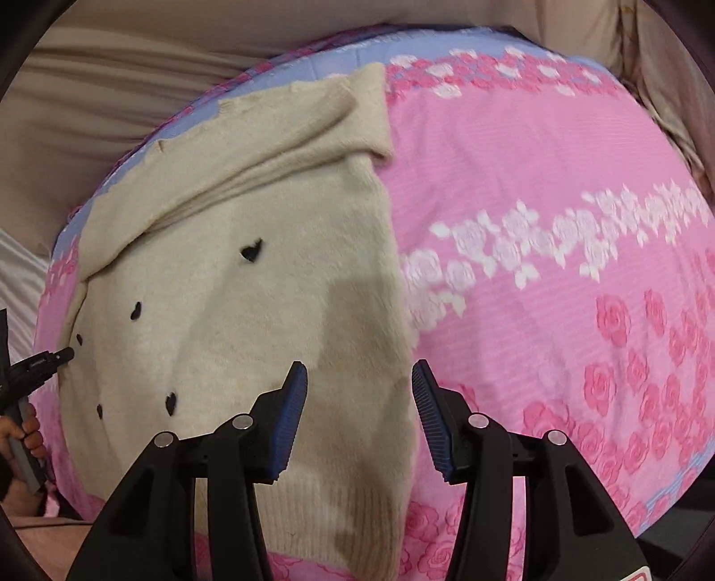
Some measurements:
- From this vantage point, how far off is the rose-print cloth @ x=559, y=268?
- Approximately 148mm.
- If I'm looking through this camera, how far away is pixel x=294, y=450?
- Approximately 136mm.
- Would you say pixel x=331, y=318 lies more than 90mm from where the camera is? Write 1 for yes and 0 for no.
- 1
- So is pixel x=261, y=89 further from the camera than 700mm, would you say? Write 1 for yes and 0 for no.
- 0
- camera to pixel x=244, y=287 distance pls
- Approximately 179mm.
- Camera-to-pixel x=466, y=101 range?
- Approximately 221mm.
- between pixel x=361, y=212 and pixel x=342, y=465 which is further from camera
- Pixel x=361, y=212.
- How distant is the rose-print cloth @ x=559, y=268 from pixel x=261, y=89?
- Approximately 450mm.
